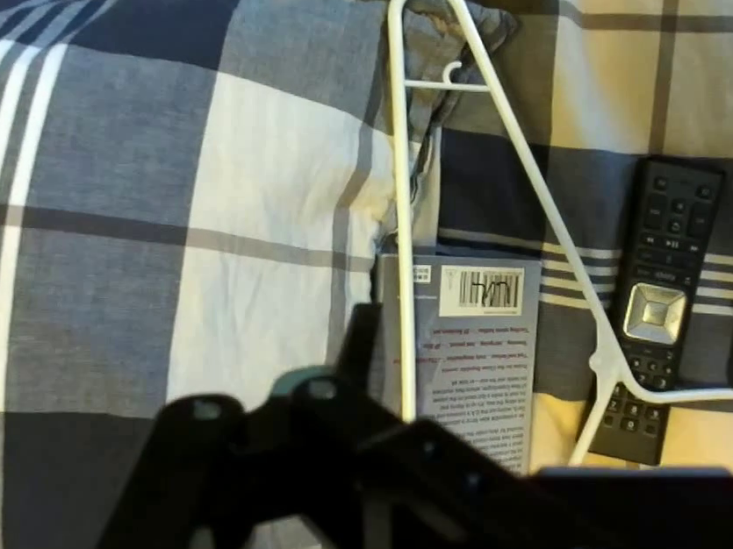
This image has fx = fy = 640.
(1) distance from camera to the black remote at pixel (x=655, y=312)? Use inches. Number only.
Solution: 14.8
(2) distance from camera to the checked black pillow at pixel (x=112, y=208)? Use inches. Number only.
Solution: 10.8
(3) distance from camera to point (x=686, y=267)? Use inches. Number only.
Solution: 14.6
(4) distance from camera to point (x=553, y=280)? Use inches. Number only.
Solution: 15.6
